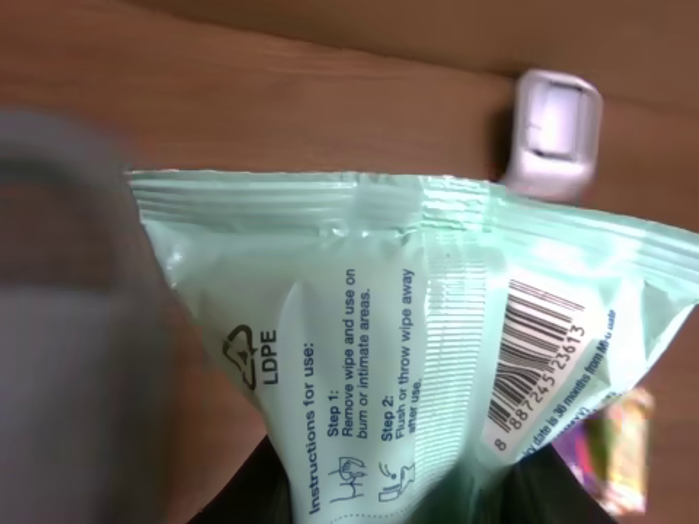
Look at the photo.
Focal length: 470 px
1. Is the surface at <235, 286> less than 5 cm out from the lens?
no
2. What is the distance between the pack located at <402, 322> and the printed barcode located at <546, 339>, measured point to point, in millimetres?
Approximately 26 mm.
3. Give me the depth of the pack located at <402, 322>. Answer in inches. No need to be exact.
I'd say 3 in.
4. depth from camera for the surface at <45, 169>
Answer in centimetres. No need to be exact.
49 cm.
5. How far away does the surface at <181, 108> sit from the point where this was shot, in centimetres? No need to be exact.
Close to 53 cm.
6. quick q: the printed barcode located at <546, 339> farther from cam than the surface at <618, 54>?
no
